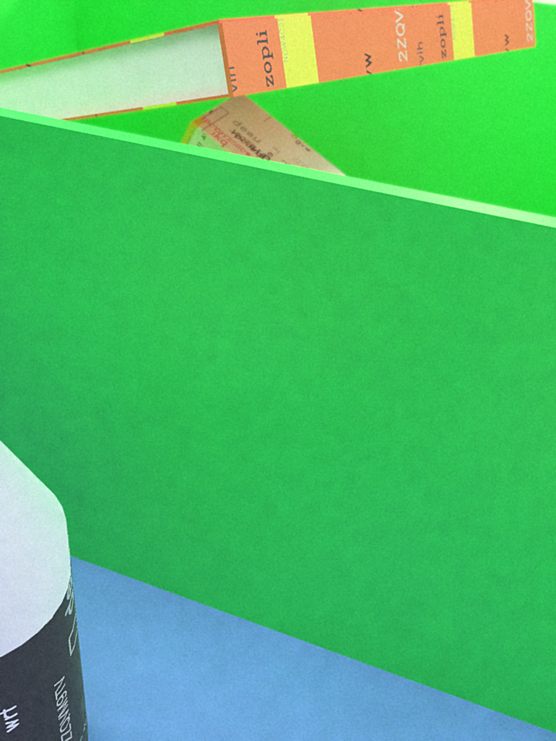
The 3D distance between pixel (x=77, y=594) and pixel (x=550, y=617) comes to 16.7 cm.
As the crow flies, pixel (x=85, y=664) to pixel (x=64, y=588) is 9.8 cm.
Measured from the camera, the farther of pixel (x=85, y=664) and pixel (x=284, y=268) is pixel (x=85, y=664).
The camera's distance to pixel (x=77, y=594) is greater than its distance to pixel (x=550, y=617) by 6.0 cm.
